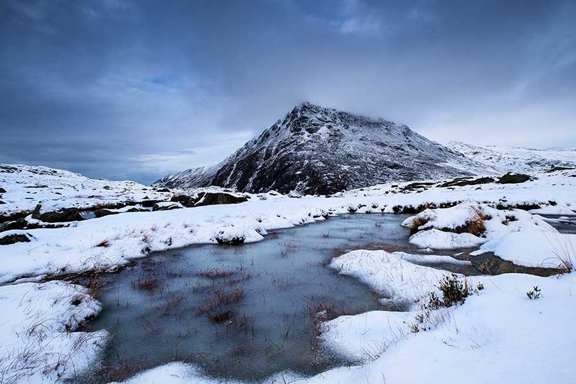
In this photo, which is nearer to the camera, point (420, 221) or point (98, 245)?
point (98, 245)

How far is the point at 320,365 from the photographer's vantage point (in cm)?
363

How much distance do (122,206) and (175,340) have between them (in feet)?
103

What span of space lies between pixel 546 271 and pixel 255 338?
6.55 metres

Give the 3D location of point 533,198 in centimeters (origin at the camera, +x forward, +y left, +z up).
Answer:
(2174, -1961, -55)

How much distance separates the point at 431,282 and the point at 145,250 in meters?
9.79

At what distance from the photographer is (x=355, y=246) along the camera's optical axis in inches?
438

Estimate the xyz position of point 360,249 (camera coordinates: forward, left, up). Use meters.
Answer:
(9.62, -2.59, -2.10)

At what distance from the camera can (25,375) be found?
10.8 feet

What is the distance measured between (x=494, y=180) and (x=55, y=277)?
5598cm

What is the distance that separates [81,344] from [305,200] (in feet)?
109

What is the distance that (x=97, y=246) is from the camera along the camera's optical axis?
10.4 metres

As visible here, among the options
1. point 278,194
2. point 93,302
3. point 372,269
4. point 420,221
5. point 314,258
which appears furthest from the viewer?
point 278,194

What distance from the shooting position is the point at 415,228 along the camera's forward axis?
1393 centimetres

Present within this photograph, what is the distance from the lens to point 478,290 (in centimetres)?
453

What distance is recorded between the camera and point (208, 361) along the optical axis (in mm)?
3822

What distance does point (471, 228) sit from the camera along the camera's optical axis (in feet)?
38.4

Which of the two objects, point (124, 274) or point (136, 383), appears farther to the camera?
point (124, 274)

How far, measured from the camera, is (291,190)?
74.6 metres

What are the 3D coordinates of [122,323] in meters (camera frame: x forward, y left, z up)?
(4.98, 3.17, -2.54)

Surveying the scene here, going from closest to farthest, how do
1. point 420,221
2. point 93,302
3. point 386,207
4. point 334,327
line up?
point 334,327, point 93,302, point 420,221, point 386,207

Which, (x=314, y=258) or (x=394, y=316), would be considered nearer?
(x=394, y=316)

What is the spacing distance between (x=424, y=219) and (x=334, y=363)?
1216cm
